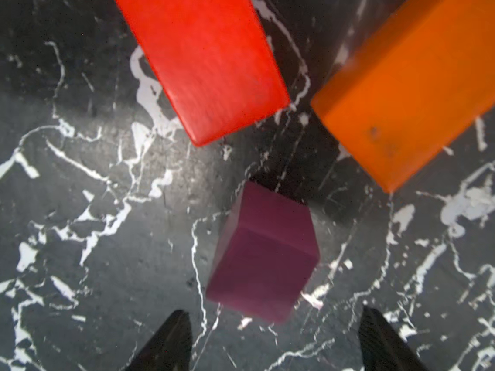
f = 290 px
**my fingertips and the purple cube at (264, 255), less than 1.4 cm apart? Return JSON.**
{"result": false}

